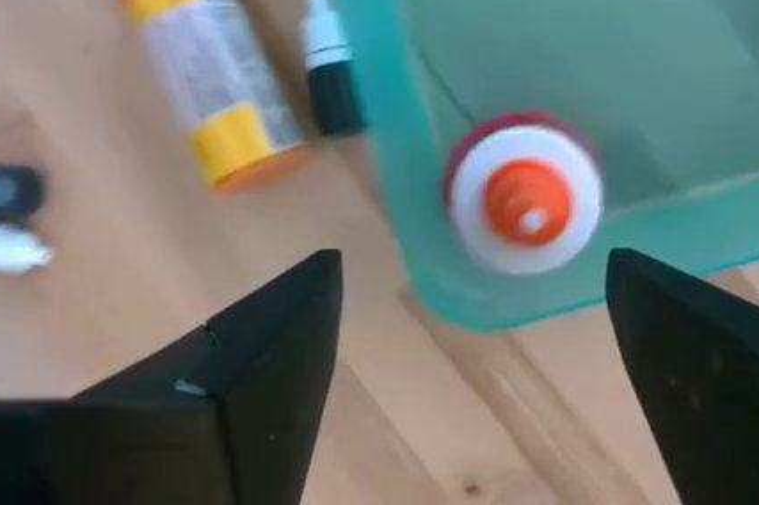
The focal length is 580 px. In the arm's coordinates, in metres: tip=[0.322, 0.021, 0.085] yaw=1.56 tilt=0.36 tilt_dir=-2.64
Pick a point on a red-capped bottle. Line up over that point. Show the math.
Red-capped bottle: pixel (523, 194)
Going straight down, the gripper lands at: (488, 281)
Error right in the picture ≈ 0.007 m
Error up in the picture ≈ 0.017 m
Picture right, in the arm's axes = (cos(yaw), sin(yaw)) = (cos(1.56), sin(1.56)) = (0.011, 1.000)
Picture up, in the arm's axes = (-sin(yaw), cos(yaw)) = (-1.000, 0.011)
Move = error right × picture right + error up × picture up = 0.007 × (0.011, 1.000) + 0.017 × (-1.000, 0.011) = (-0.017, 0.007) m
New position = tip + move = (0.322, 0.021) + (-0.017, 0.007) = (0.305, 0.028) m
Distance to move = √((-0.017)² + 0.007²) = 0.018 m
Already lined up (within 0.02 m)? 0.018 < 0.02, so yes
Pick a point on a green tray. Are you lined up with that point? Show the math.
Green tray: pixel (402, 203)
Going straight down, the gripper lands at: (488, 281)
Error right in the picture ≈ -0.038 m
Error up in the picture ≈ 0.007 m
Picture right, in the arm's axes = (cos(yaw), sin(yaw)) = (cos(1.56), sin(1.56)) = (0.011, 1.000)
Picture up, in the arm's axes = (-sin(yaw), cos(yaw)) = (-1.000, 0.011)
Move = error right × picture right + error up × picture up = -0.038 × (0.011, 1.000) + 0.007 × (-1.000, 0.011) = (-0.007, -0.038) m
New position = tip + move = (0.322, 0.021) + (-0.007, -0.038) = (0.315, -0.017) m
Distance to move = √((-0.007)² + (-0.038)²) = 0.039 m
Lined up (within 0.02 m)? 0.039 ≥ 0.02, so no
